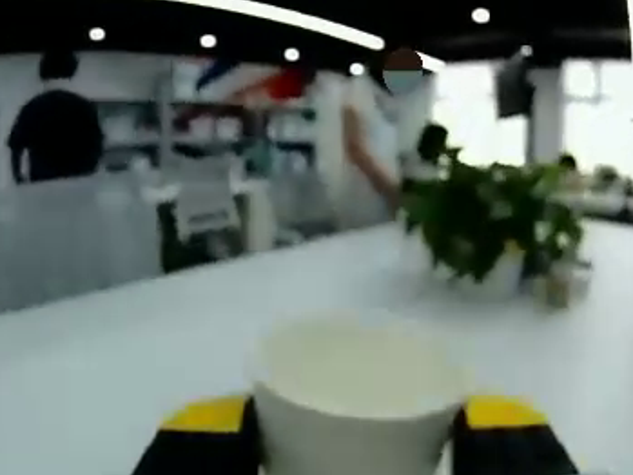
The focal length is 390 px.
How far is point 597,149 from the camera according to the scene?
4.107 metres

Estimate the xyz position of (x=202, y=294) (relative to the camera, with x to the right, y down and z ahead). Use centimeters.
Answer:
(-24.4, 12.2, 79.4)

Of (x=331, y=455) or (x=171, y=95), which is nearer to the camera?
(x=331, y=455)

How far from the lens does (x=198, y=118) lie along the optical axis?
196.72 inches

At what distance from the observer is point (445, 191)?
0.664 m

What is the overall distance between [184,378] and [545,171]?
2.399ft

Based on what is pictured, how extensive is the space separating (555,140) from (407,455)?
18.875 feet

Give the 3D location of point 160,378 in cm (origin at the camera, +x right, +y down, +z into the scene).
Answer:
(-21.8, 19.4, 48.1)

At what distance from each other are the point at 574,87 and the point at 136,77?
597.3 centimetres

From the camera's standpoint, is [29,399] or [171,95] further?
[171,95]

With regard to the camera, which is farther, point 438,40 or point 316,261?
point 438,40

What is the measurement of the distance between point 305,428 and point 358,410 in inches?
0.52

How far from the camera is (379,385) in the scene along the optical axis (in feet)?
0.286

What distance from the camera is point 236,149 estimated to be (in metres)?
5.438

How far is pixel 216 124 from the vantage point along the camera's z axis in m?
5.177

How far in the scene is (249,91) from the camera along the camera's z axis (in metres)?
5.412

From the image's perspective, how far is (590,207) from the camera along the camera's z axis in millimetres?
2712

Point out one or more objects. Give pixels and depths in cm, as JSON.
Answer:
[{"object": "potted green plant", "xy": [490, 218], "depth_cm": 60.6}, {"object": "white table", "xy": [66, 385], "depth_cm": 42.9}]
